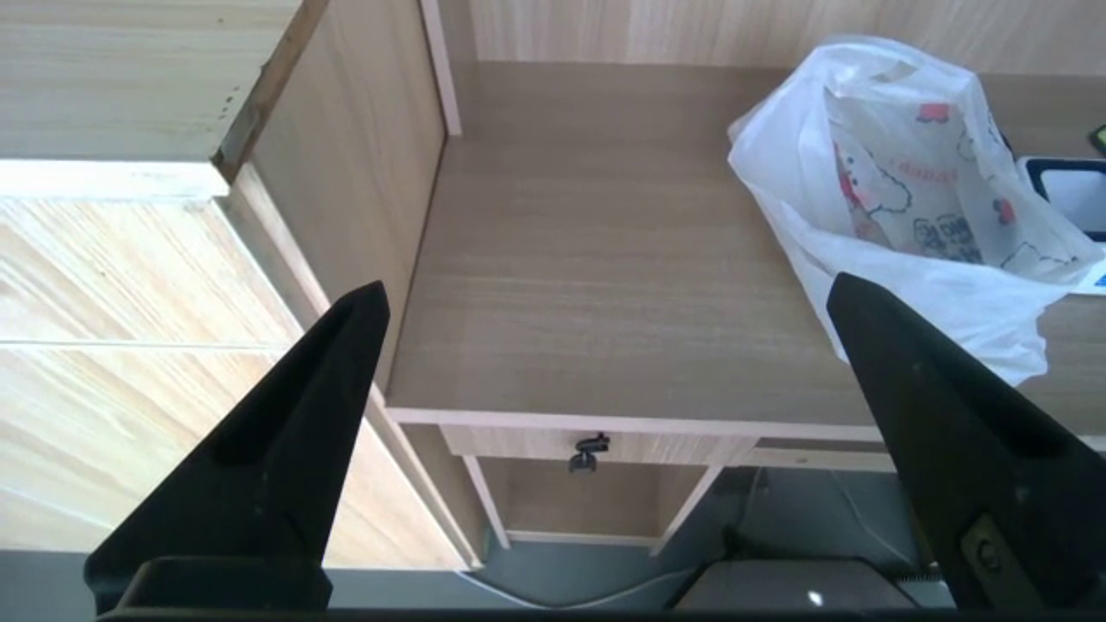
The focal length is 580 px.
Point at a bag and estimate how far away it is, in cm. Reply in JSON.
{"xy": [899, 171], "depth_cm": 57.3}
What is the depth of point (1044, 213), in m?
0.45
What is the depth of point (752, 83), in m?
0.67
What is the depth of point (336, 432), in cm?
10.3
